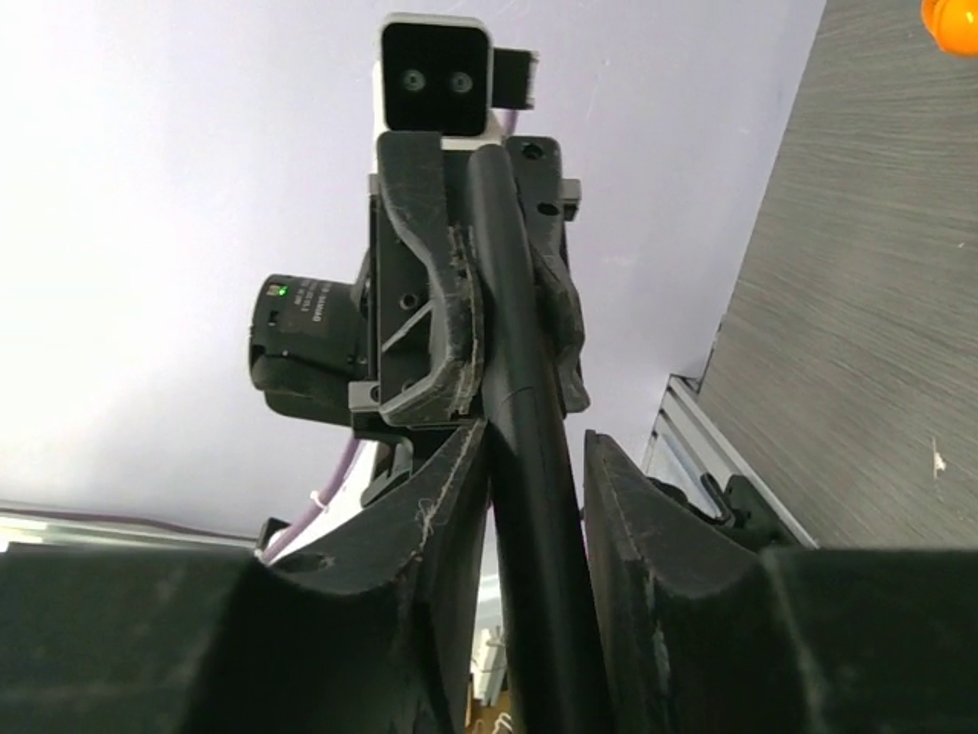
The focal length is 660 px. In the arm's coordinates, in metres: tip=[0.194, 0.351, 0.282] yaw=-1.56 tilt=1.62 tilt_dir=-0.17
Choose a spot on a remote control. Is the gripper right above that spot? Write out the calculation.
Remote control: pixel (527, 444)
Spot straight below the gripper: right of the picture
Error right in the picture ≈ 0.011 m (measured parallel to the ground, though from here the point appears left of the landing spot)
Error up in the picture ≈ -0.012 m
Picture right, in the arm's axes = (cos(yaw), sin(yaw)) = (cos(-1.56), sin(-1.56)) = (0.011, -1.000)
Picture up, in the arm's axes = (-sin(yaw), cos(yaw)) = (1.000, 0.011)
Move = error right · picture right + error up · picture up = 0.011 · (0.011, -1.000) + (-0.012) · (1.000, 0.011) = (-0.012, -0.011) m
Goal = tip + move = (0.194, 0.351) + (-0.012, -0.011) = (0.182, 0.340) m
Length of the move = √((-0.012)² + (-0.011)²) = 0.016 m
Lined up (within 0.02 m)? 0.016 < 0.02, so yes
